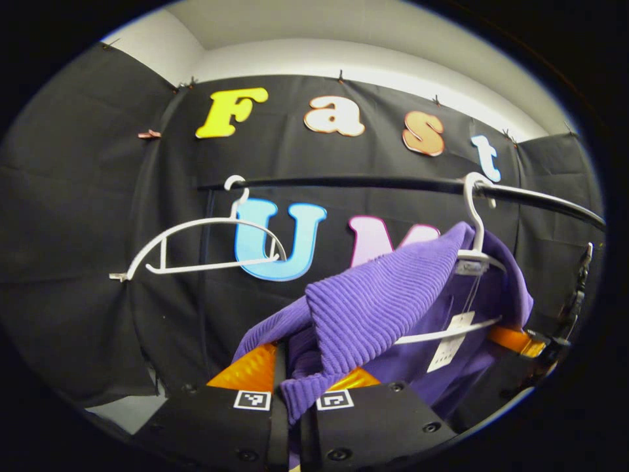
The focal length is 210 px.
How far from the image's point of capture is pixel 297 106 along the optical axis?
2.250 ft

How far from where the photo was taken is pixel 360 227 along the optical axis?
2.321 ft

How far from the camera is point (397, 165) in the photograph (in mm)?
695

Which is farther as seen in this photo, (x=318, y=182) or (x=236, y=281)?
(x=236, y=281)

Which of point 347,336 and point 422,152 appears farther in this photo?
point 422,152

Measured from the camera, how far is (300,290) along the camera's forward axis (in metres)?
0.716

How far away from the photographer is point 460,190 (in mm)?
178

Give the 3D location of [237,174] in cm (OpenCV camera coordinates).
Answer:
(-27.6, -25.9, 69.7)

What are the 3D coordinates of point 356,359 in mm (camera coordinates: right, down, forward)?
(20, 60, 75)

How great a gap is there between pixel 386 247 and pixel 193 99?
1.163 m

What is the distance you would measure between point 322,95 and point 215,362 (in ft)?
4.646

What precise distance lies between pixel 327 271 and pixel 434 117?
0.907 meters

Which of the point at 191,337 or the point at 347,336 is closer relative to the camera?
the point at 347,336

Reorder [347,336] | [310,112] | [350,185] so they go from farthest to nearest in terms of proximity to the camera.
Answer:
[310,112], [350,185], [347,336]

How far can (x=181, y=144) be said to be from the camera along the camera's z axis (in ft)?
2.290

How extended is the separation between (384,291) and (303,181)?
9.32 inches

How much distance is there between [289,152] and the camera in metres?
0.690

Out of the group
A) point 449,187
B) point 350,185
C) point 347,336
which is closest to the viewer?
point 347,336

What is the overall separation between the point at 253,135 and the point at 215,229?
436mm

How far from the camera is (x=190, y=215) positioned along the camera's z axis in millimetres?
705

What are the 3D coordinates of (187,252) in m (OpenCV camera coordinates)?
(-0.506, 0.074, 0.723)

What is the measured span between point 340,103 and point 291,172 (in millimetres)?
407

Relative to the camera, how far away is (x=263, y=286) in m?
0.720
